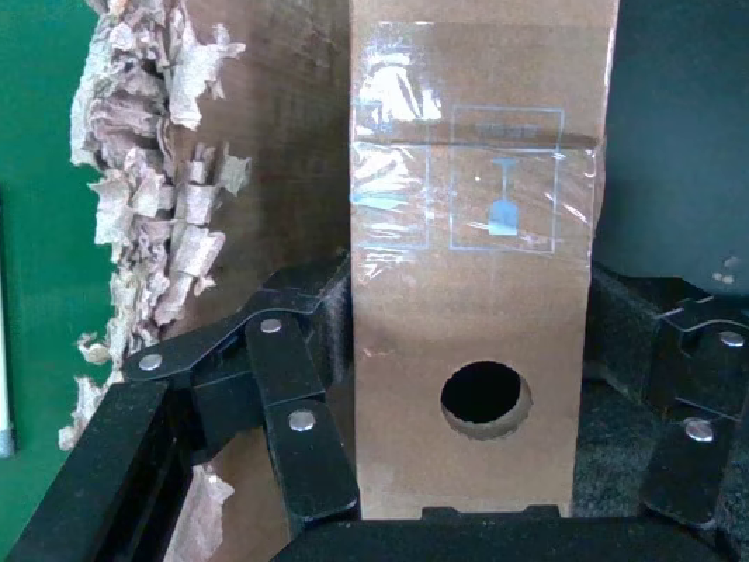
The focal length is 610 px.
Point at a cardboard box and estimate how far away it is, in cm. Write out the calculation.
Position in the image: (474, 169)
Opposite edges: (351, 247), (590, 253)
Span in the image = √((590 - 351)² + (253 - 247)²) = 239 px
Actual span ≈ 5.5 cm
Distance = focal length · actual span / span in the image = 610 · 5.5 / 239 = 14.0 cm
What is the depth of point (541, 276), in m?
0.140
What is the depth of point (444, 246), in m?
0.140
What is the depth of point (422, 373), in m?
0.145
